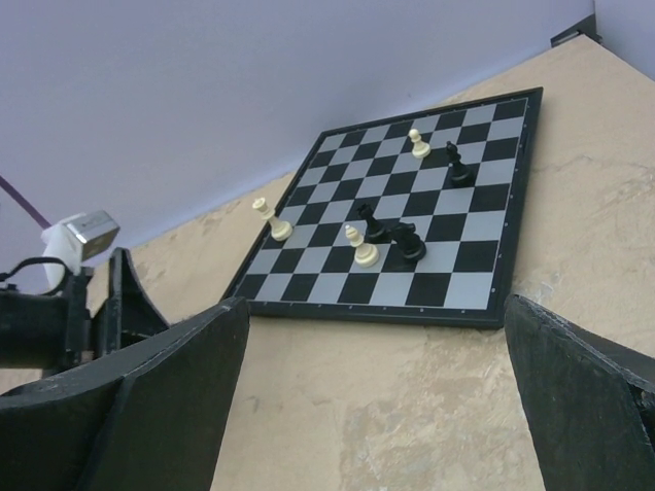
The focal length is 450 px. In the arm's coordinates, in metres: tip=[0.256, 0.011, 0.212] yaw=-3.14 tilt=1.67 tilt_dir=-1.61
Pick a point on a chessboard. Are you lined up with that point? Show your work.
Chessboard: pixel (300, 277)
Going straight down, the gripper lands: below the picture
Offset right in the picture: about -0.158 m
Offset up in the picture: about 0.240 m
Picture right, in the arm's axes = (cos(yaw), sin(yaw)) = (cos(-3.14), sin(-3.14)) = (-1.000, -0.002)
Picture up, in the arm's axes = (-sin(yaw), cos(yaw)) = (0.002, -1.000)
Move = offset right * picture right + offset up * picture up = -0.158 * (-1.000, -0.002) + 0.240 * (0.002, -1.000) = (0.158, -0.240) m
New position = tip + move = (0.256, 0.011) + (0.158, -0.240) = (0.414, -0.229) m
Distance to move = sqrt(0.158^2 + (-0.240)^2) = 0.287 m
Lined up (within 0.02 m)? 0.287 >= 0.02, so no
